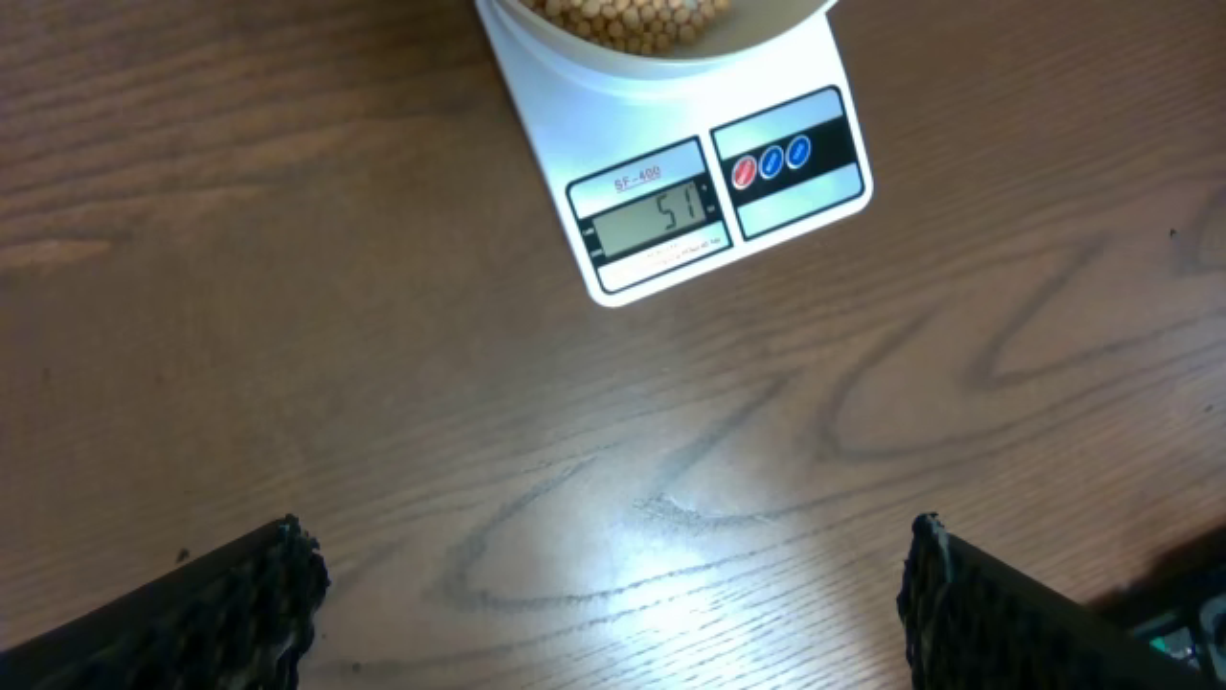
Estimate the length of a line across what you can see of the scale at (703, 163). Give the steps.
True size ~ 15.0 cm
Opposite edges: (538, 158), (834, 42)
Size in the image = sqrt((834 - 538)**2 + (158 - 42)**2) = 318 px
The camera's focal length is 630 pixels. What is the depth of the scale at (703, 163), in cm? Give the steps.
Depth = focal length * true size / size in the image = 630 * 15.0 / 318 = 29.7 cm
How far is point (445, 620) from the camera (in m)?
0.31
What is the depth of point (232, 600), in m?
0.08
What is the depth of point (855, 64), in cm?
31.5
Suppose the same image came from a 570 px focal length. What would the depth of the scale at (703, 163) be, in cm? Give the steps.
Depth = focal length * true size / size in the image = 570 * 15.0 / 318 = 26.9 cm
